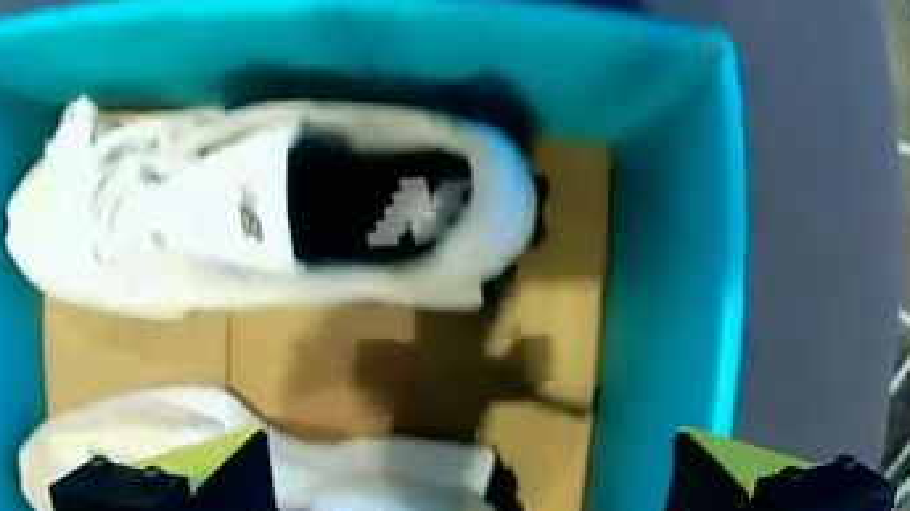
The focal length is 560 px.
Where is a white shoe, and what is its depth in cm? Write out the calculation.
Pixel: (170, 213)
Edge pixels: (271, 302), (273, 103)
Apparent size = √((273 - 271)² + (302 - 103)²) = 199 px
True size ≈ 7.7 cm
Depth = focal length · true size / apparent size = 560 · 7.7 / 199 = 21.7 cm
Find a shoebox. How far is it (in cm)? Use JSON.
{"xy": [580, 371], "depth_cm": 30.0}
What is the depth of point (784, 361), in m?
0.314
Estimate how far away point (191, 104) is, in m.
0.282
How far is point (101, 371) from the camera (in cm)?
28.5
